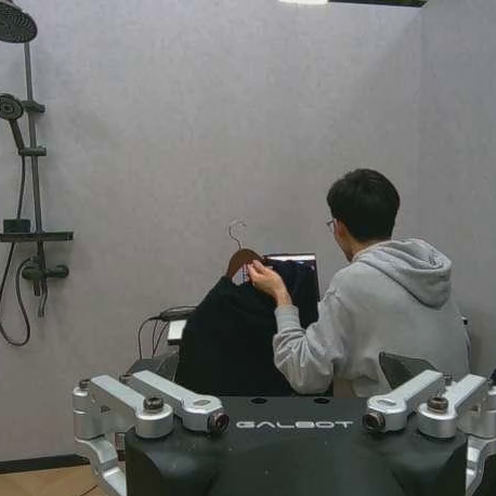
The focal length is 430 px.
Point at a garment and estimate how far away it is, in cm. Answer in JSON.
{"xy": [390, 303], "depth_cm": 98.2}
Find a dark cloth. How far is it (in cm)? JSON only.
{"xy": [226, 351], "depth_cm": 119.0}
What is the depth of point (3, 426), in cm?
191.2
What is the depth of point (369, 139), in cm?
204.8
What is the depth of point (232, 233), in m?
1.966
